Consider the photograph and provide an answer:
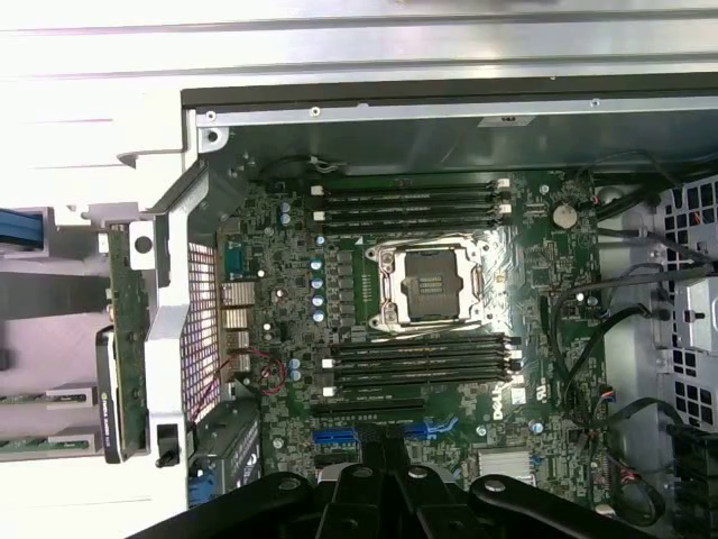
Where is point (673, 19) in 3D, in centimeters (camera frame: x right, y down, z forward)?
(27.8, -22.5, 38.6)

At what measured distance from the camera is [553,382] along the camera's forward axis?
1.183 ft

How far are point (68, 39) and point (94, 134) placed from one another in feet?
0.28

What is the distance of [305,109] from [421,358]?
0.722 ft

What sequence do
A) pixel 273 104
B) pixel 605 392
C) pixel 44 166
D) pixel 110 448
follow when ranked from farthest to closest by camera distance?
pixel 44 166, pixel 605 392, pixel 110 448, pixel 273 104

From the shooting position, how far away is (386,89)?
21.4 cm

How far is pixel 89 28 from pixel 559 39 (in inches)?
16.20

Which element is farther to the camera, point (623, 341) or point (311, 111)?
point (623, 341)

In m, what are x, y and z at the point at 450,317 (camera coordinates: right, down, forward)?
(0.075, 0.034, 0.357)

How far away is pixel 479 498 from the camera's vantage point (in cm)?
9.7

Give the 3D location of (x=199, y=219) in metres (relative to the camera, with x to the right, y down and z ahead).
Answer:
(-0.093, -0.032, 0.257)

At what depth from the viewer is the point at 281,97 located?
0.692 feet

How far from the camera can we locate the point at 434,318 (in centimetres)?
35.7

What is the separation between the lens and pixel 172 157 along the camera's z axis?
21.1 centimetres

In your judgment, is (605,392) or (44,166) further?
(44,166)

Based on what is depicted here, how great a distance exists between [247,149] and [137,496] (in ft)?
1.01

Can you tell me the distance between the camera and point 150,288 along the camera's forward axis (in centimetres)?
35.7

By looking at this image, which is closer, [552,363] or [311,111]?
[311,111]

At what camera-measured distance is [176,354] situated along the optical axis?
20.6 cm

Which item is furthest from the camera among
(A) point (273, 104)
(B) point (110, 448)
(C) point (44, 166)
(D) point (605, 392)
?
(C) point (44, 166)

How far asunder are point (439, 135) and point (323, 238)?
131 mm

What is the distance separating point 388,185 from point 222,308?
0.530ft

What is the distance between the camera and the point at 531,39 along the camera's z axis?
38.5 centimetres
